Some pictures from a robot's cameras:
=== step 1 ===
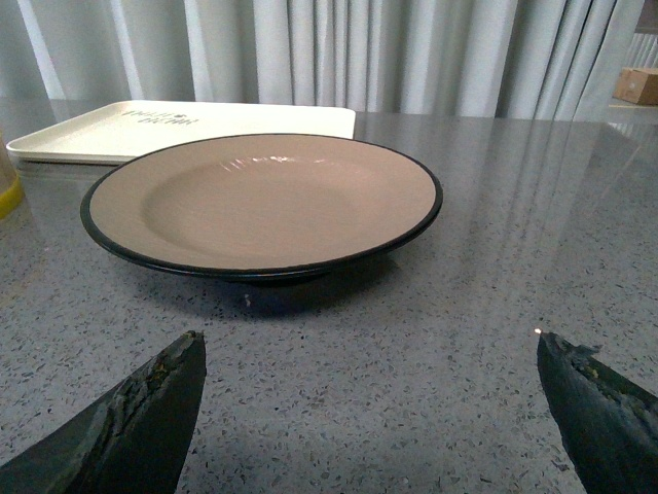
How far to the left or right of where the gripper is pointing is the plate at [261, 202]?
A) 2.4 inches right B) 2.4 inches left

B)

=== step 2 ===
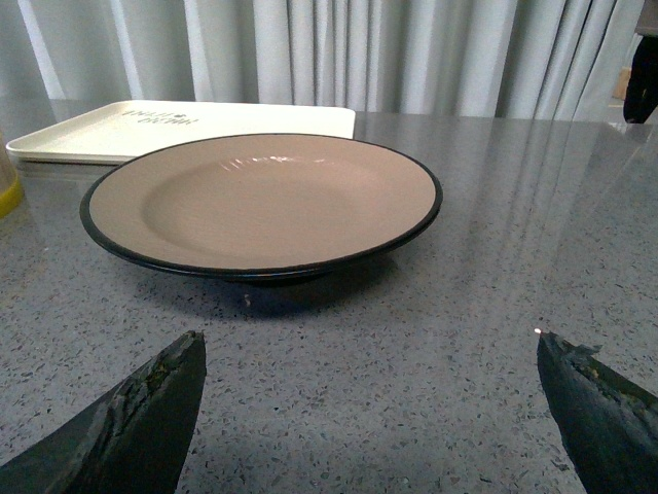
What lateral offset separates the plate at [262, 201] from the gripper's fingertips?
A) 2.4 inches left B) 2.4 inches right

A)

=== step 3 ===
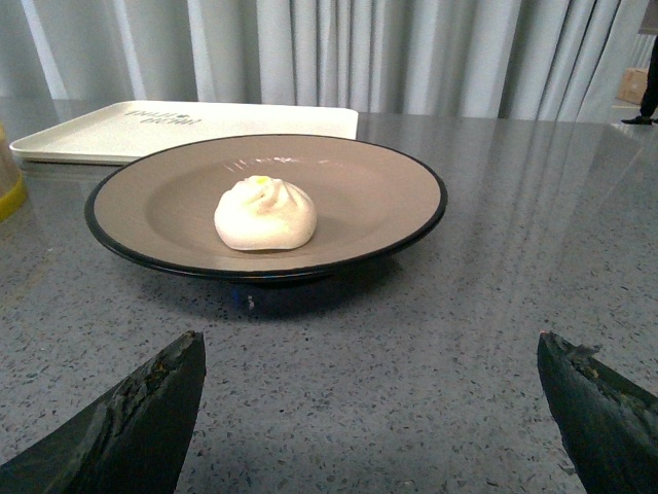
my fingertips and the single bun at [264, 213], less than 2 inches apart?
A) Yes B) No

B)

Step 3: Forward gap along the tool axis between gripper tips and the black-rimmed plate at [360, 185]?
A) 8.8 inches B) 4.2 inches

A)

